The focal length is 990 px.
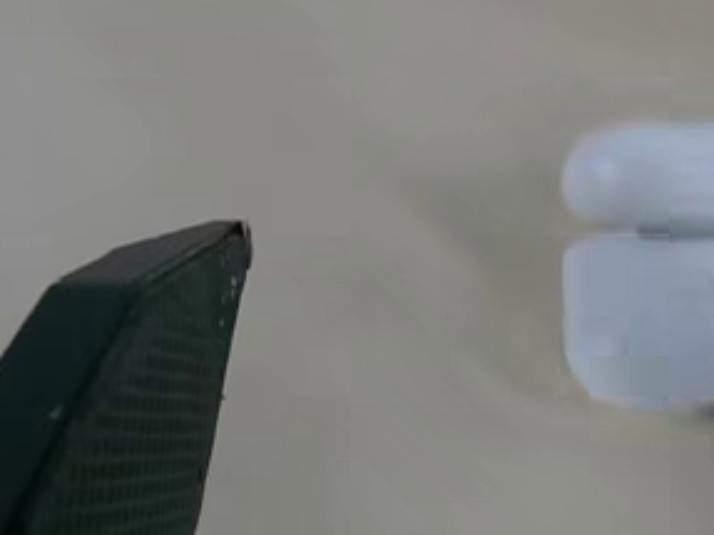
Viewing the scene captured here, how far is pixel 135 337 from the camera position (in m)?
0.075

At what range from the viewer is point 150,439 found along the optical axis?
7.9 cm

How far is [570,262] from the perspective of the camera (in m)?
0.183

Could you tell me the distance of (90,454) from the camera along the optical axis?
0.225 ft

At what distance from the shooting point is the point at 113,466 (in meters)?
0.072

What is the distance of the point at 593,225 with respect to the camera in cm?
19.2

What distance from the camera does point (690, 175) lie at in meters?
0.182

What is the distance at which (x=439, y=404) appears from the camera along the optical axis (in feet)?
0.570
